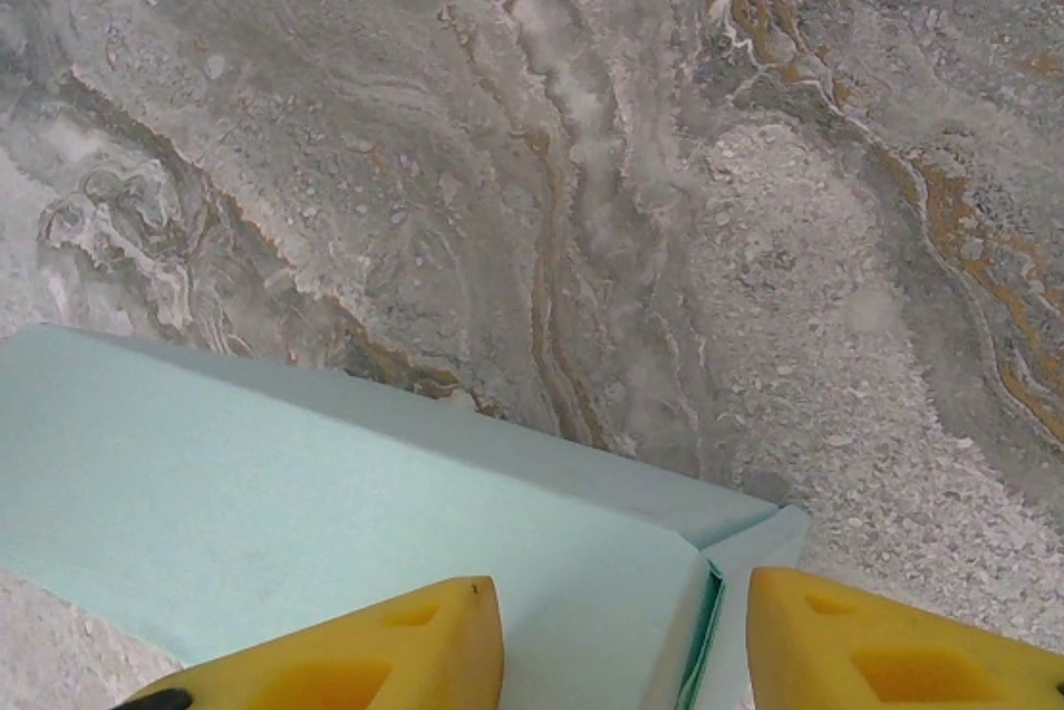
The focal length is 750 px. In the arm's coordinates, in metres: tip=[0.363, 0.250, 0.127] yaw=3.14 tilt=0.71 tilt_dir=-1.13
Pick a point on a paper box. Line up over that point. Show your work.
Paper box: pixel (219, 503)
Where the gripper would land: (625, 610)
Error right in the image ≈ -0.069 m
Error up in the image ≈ 0.013 m
Image right, in the arm's axes = (cos(yaw), sin(yaw)) = (cos(3.14), sin(3.14)) = (-1.000, 0.002)
Image up, in the arm's axes = (-sin(yaw), cos(yaw)) = (-0.002, -1.000)
Move = error right · image right + error up · image up = -0.069 · (-1.000, 0.002) + 0.013 · (-0.002, -1.000) = (0.069, -0.013) m
Target = tip + move = (0.363, 0.250) + (0.069, -0.013) = (0.432, 0.237) m
Distance to move = √(0.069² + (-0.013)²) = 0.070 m
Already lined up (within 0.02 m)? 0.070 ≥ 0.02, so no
